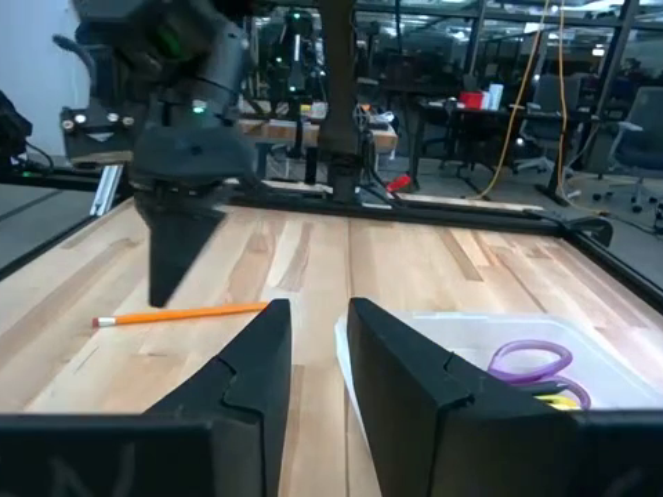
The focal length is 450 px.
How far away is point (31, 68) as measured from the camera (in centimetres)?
328.0

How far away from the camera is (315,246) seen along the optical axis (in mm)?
628

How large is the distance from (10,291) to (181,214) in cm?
28.2

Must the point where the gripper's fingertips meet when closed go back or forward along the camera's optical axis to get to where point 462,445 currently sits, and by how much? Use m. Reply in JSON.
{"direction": "back", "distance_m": 0.052}

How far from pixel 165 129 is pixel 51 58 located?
12.963 feet

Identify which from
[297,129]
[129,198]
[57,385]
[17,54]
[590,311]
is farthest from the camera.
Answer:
[17,54]

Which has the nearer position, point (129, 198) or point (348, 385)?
point (348, 385)

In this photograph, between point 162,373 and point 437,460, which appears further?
point 162,373

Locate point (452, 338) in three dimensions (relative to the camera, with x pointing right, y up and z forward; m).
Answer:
(0.114, -0.086, 0.444)

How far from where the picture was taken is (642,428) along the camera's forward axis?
3.8 cm

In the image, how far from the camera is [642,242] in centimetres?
339.5

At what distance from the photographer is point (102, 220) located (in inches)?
24.92

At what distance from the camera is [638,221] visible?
3720 millimetres

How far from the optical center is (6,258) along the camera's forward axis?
0.529 m

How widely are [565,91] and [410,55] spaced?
4.272ft

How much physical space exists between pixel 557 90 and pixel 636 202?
1.125 m

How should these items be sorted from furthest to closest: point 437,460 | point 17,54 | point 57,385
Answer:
point 17,54
point 57,385
point 437,460

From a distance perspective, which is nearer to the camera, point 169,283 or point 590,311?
point 169,283

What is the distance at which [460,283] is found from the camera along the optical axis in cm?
56.3

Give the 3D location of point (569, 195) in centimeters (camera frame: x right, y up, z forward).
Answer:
(195.9, 44.3, 392.1)

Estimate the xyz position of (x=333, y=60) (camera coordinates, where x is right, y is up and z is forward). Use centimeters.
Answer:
(0.1, 25.8, 61.5)

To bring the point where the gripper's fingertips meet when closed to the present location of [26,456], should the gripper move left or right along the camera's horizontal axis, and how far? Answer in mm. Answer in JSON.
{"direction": "left", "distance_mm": 22}

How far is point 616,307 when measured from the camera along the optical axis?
0.547m

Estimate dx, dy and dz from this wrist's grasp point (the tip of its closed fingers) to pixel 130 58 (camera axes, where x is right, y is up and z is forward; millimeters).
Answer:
(-121, 133, 150)

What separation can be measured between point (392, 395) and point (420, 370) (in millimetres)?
10

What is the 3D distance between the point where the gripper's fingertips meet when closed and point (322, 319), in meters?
0.343

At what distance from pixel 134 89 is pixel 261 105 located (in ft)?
5.489
